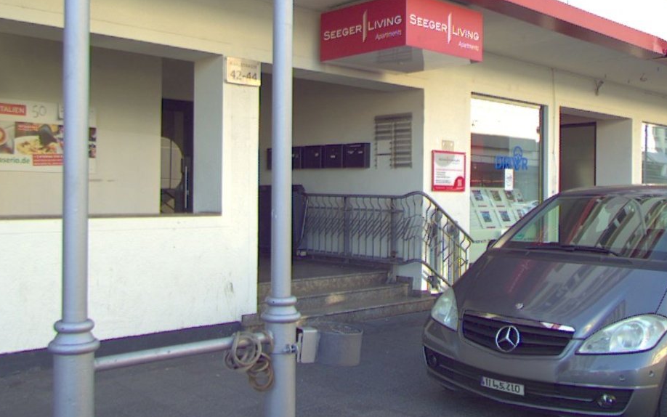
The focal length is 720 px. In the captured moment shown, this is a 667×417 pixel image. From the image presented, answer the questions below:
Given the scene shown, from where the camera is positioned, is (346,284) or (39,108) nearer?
(39,108)

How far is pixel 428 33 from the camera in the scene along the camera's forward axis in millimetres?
6921

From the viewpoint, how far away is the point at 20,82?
756cm

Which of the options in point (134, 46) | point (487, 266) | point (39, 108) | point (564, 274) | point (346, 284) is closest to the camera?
point (564, 274)

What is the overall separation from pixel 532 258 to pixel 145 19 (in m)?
3.82

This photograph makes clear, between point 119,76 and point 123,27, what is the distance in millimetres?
2247

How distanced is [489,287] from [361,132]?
5.19 metres

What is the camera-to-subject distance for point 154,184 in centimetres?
868

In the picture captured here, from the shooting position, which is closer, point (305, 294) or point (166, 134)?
point (305, 294)

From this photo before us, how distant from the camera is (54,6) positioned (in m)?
5.78

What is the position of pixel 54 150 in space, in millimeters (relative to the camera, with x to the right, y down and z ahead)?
(-3071, -610, 7841)

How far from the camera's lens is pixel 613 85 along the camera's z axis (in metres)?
12.5

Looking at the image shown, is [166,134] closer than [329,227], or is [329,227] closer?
[166,134]

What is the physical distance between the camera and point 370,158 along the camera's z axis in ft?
31.6

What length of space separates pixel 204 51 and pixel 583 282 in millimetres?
4202

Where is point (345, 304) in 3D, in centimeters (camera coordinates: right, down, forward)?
(14, 105, 824)

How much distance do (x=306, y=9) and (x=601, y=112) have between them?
37.6 feet

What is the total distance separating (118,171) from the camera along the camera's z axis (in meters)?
8.35

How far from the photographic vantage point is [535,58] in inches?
424

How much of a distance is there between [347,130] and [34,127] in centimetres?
417

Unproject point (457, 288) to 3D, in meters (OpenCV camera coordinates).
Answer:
(0.91, 0.56, 5.33)

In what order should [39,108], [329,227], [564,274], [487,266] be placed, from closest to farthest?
[564,274], [487,266], [39,108], [329,227]

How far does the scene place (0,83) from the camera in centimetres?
745
